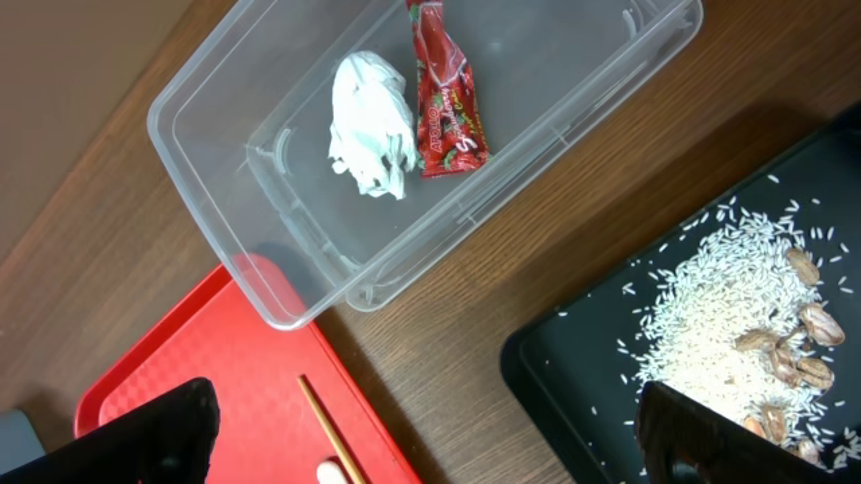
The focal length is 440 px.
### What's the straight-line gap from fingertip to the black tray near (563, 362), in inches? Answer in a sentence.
Distance from the claw tips to the black tray near (563, 362) is estimated at 9.3 inches.

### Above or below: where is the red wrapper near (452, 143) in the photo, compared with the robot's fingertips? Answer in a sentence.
The red wrapper near (452, 143) appears above the robot's fingertips in the photo.

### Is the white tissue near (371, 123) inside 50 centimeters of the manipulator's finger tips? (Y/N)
Y.

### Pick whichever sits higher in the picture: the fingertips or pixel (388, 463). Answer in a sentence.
In the picture, the fingertips appear higher than pixel (388, 463).

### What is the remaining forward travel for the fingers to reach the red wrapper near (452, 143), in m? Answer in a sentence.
Ignoring sideways offset, the red wrapper near (452, 143) is ahead of the fingertips along the tool axis by 0.240 meters.

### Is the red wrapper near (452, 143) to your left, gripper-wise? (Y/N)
N.

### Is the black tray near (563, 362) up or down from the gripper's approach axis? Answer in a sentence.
In the gripper frame, the vertical direction toward the black tray near (563, 362) is down.

